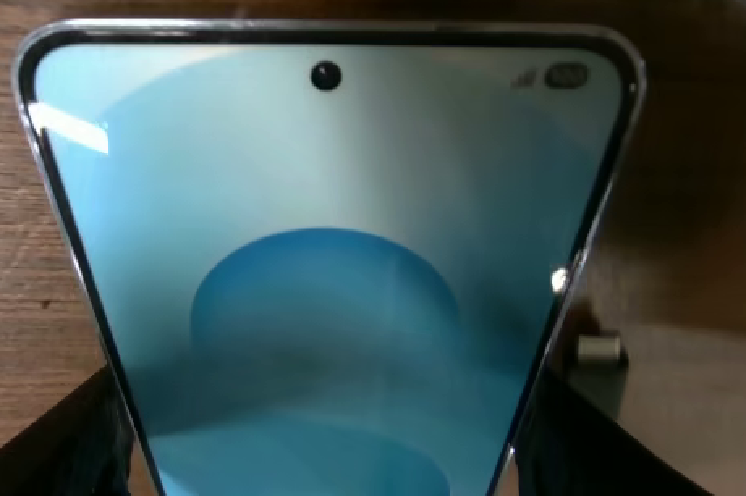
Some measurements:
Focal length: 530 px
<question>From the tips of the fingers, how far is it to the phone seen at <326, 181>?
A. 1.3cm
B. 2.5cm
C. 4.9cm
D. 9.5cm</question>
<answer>C. 4.9cm</answer>
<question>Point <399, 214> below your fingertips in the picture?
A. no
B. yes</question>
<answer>A. no</answer>
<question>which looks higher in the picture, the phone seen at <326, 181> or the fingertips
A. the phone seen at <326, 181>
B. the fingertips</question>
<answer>A. the phone seen at <326, 181></answer>
